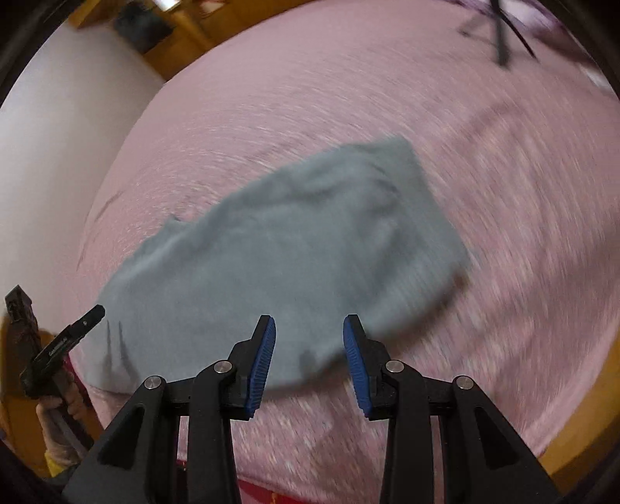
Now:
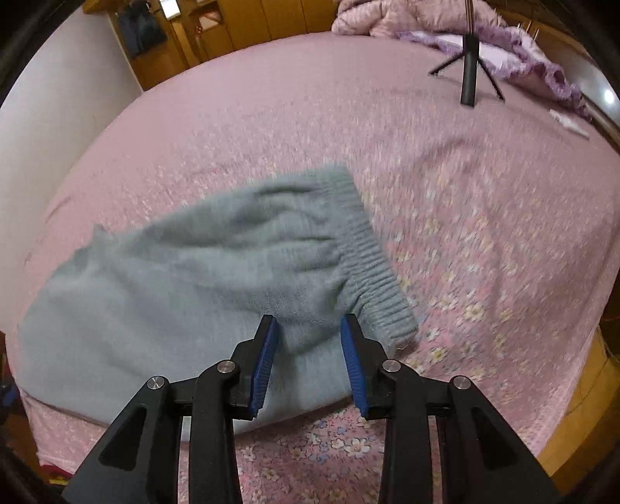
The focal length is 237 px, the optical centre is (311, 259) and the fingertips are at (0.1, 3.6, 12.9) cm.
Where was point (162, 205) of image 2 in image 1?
[229, 188]
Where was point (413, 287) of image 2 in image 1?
[476, 247]
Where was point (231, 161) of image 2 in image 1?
[291, 139]
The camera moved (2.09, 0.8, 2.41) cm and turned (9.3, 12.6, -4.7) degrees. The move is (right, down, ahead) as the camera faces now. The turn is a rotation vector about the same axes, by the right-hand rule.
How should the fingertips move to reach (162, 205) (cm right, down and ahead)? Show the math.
Match in image 1: (229, 188)
Lens distortion: too large to triangulate
Depth by eye ≈ 23.8 cm
Right of the camera ≈ -17.7 cm
Down from the camera ≈ -6.4 cm
From the fingertips = (right, down, depth) - fingertips = (-17.7, -6.4, 23.8) - (0.1, 3.6, 12.9) = (-17.8, -10.0, 10.9) cm
Would the fingertips close on that exact spot? no
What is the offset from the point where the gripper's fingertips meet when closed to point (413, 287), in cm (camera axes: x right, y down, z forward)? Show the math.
Match in image 1: (476, 247)
Lens distortion: too large to triangulate
Depth by eye ≈ 14.8 cm
Right of the camera ≈ 6.9 cm
Down from the camera ≈ 1.9 cm
From the fingertips = (right, down, depth) - fingertips = (6.9, 1.9, 14.8) - (0.1, 3.6, 12.9) = (6.8, -1.7, 1.9) cm
Would the fingertips close on that exact spot? no
